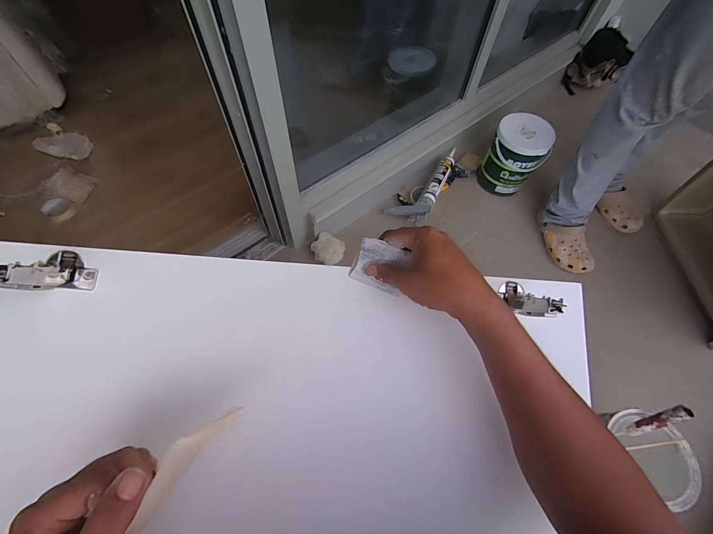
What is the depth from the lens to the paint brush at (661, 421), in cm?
62.8
